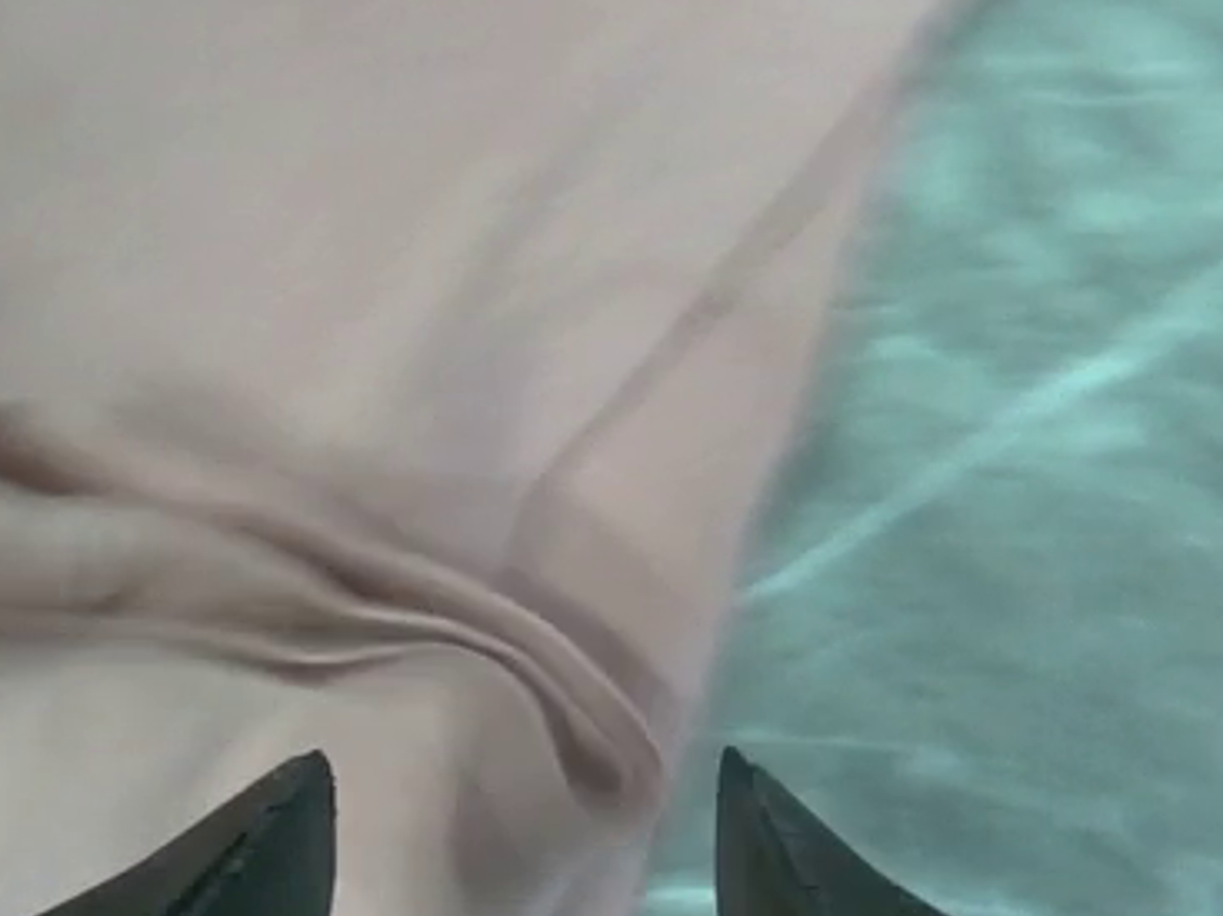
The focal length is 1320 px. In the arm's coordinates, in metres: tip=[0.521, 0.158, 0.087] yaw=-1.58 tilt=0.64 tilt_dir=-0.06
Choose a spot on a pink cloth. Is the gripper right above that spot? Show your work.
Pink cloth: at (231, 291)
Spot straight below the gripper: (520, 648)
Offset right in the image ≈ -0.043 m
Offset up in the image ≈ 0.056 m
Image right, in the arm's axes = (cos(yaw), sin(yaw)) = (cos(-1.58), sin(-1.58)) = (-0.009, -1.000)
Image up, in the arm's axes = (-sin(yaw), cos(yaw)) = (1.000, -0.009)
Move = offset right × image right + offset up × image up = -0.043 × (-0.009, -1.000) + 0.056 × (1.000, -0.009) = (0.056, 0.042) m
Target = tip + move = (0.521, 0.158) + (0.056, 0.042) = (0.577, 0.200) m
Distance to move = √(0.056² + 0.042²) = 0.070 m
Lined up (within 0.02 m)? 0.070 ≥ 0.02, so no
